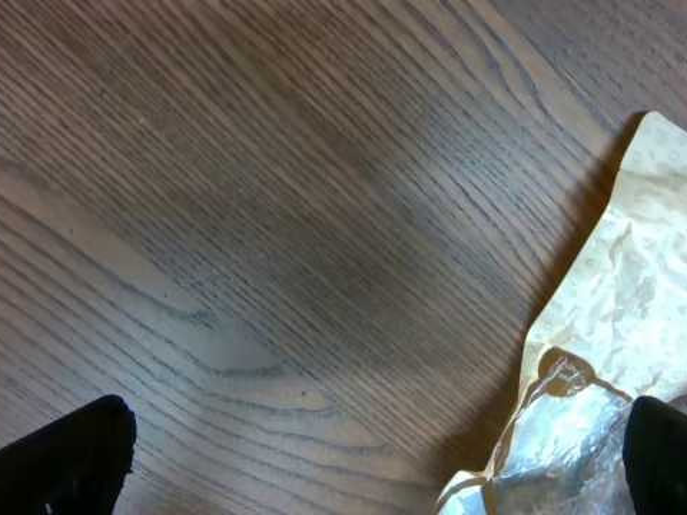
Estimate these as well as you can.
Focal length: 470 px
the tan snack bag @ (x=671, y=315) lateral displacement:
right: 11.4 centimetres
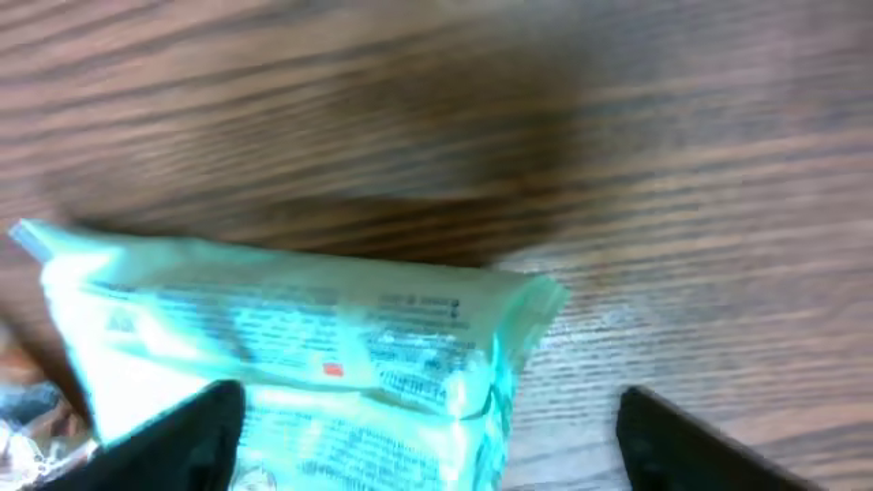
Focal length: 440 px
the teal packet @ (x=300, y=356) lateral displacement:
left: 2.9 centimetres
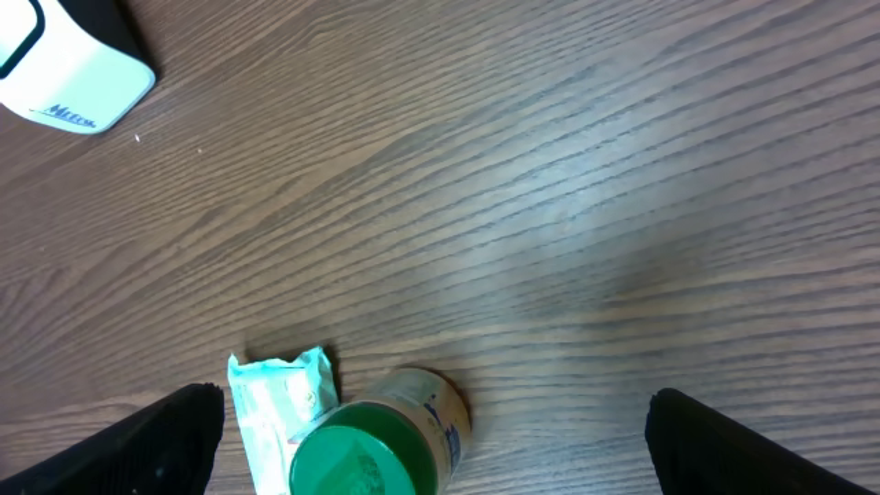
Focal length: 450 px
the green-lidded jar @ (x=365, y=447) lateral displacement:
left: 3.1 centimetres
